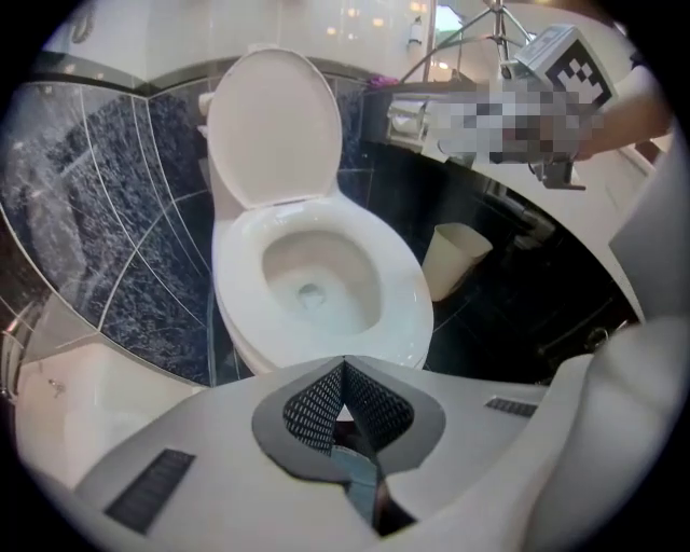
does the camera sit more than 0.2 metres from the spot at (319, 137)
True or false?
true
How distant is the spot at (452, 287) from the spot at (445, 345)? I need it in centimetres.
26.8 centimetres
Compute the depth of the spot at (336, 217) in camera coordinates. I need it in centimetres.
41.1 centimetres
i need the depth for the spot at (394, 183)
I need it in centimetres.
84.3 centimetres
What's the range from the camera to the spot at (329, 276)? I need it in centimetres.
49.6 centimetres
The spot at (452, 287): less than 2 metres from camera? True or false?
true
